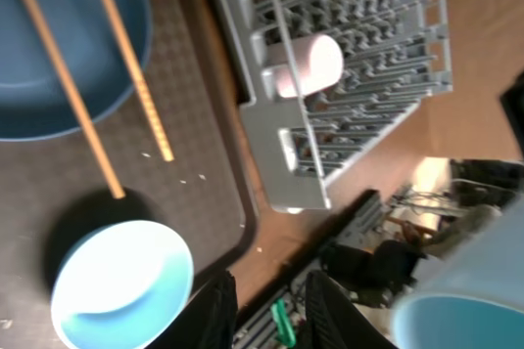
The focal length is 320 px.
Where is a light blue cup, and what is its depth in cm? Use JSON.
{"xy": [123, 282], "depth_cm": 31.6}
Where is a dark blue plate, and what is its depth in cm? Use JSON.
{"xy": [11, 106], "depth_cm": 24.4}
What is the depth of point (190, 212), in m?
0.367
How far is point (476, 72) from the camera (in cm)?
74.7
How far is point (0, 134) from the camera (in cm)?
21.2
